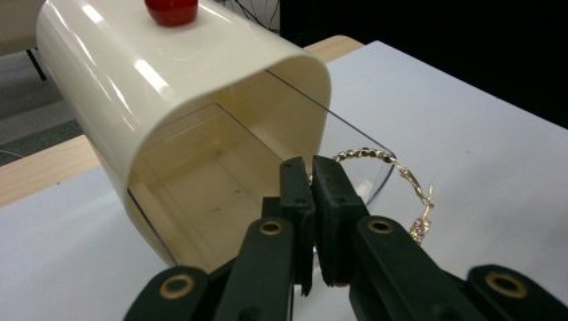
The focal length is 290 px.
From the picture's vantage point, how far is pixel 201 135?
336 mm

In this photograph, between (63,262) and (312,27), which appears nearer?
(63,262)

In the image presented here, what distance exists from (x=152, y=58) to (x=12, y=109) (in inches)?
71.06

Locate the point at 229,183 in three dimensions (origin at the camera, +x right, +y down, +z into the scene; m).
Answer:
(-0.060, 0.026, 0.323)

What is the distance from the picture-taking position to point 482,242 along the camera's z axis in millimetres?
304

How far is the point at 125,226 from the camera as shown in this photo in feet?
1.00

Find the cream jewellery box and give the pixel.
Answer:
[201, 106]

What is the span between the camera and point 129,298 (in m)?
0.26

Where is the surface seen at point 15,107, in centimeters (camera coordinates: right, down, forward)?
(-131.2, -26.0, 141.0)

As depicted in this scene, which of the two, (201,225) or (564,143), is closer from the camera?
(201,225)

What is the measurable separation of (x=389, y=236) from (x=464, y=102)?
49.0 cm

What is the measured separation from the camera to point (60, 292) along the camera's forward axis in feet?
0.85

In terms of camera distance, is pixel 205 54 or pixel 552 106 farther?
pixel 552 106

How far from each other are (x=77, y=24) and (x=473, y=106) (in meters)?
0.51

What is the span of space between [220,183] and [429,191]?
245mm

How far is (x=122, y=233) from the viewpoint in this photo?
0.986 feet

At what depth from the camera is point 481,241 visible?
306mm

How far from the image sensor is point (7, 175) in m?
0.37
